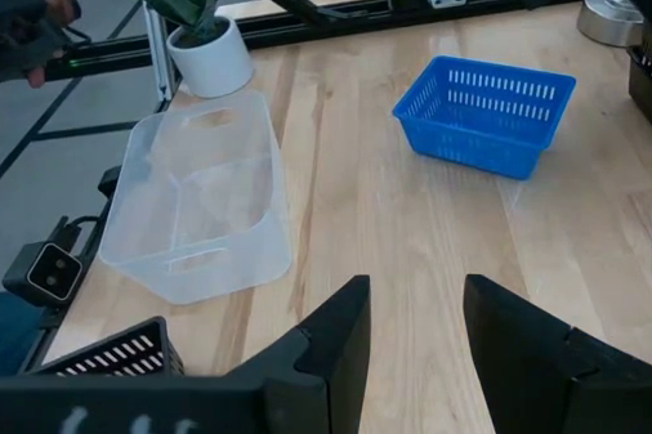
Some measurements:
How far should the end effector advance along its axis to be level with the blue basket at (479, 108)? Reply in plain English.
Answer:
Moving straight along its axis, the tool tip reaches the level of the blue basket at (479, 108) after 0.396 m.
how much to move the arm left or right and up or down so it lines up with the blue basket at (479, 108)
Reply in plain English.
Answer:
Relative to where the gripper currently aims, the blue basket at (479, 108) lies 0.107 m to the right and 0.007 m up.
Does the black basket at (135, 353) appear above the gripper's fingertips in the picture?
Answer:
No.
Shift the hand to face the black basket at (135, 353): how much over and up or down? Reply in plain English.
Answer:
Before approaching the black basket at (135, 353), the arm must first move 0.192 m to the left and 0.149 m down.
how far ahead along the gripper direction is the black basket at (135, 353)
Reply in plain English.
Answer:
Moving straight along its axis, the tool tip reaches the level of the black basket at (135, 353) after 0.161 m.
